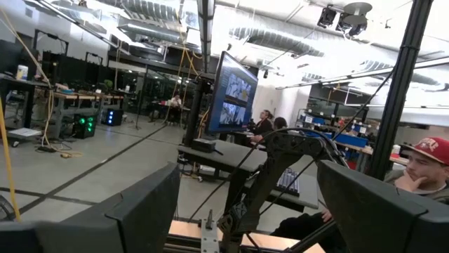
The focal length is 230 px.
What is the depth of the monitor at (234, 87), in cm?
136.7
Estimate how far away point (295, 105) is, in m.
5.75
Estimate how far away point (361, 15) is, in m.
3.20
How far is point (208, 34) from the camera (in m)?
3.58
